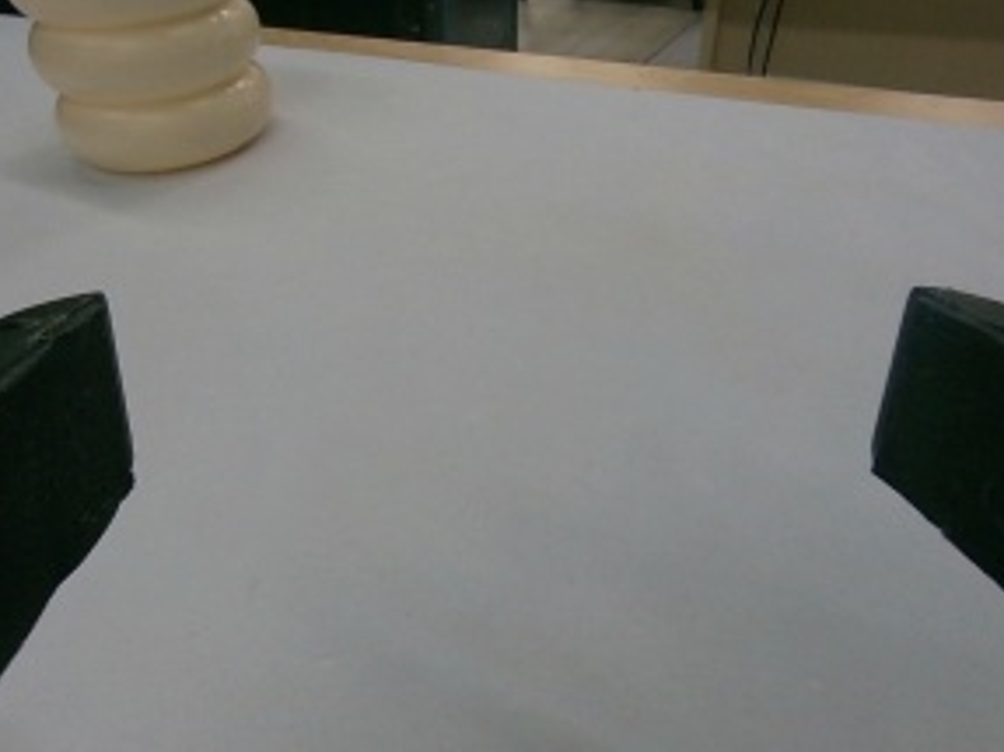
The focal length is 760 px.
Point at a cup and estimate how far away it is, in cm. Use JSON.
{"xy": [145, 61], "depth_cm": 32.1}
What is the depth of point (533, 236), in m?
0.285
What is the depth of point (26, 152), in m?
0.387
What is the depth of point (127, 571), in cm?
17.2
